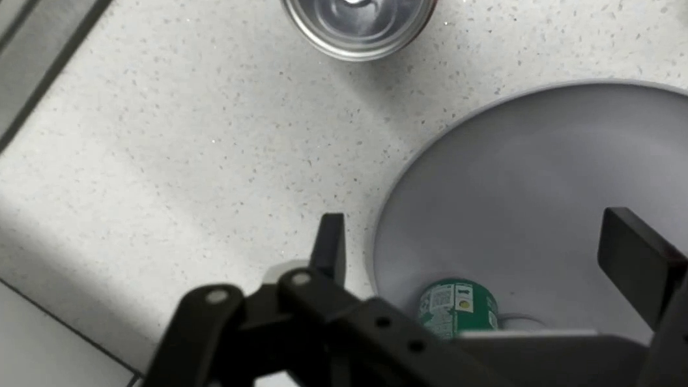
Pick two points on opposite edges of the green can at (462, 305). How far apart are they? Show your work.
Real size ≈ 5.5 cm
Edges: (418, 313), (495, 300)
Apparent size = √((495 − 418)² + (313 − 300)²) = 78 px
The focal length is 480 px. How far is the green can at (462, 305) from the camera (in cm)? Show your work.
Depth = focal length × real size ÷ apparent size = 480 × 5.5 ÷ 78 = 33.8 cm
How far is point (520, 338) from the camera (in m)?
0.093
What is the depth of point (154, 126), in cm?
31.3
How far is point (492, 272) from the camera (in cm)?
33.3
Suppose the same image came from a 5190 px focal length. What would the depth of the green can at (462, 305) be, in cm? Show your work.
Depth = focal length × real size ÷ apparent size = 5190 × 5.5 ÷ 78 = 366.0 cm
